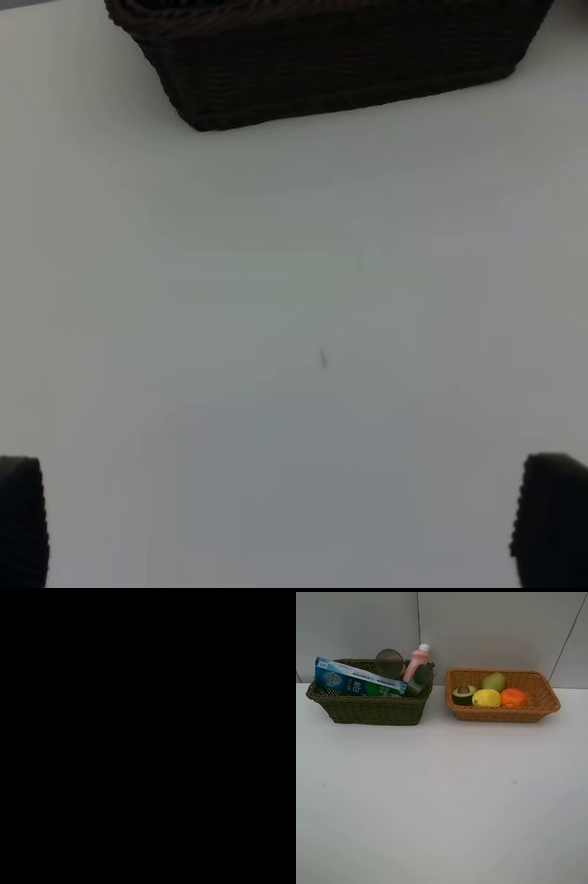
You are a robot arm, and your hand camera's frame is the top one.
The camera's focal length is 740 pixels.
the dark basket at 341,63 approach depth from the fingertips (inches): 15
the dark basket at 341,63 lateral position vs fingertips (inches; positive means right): +2
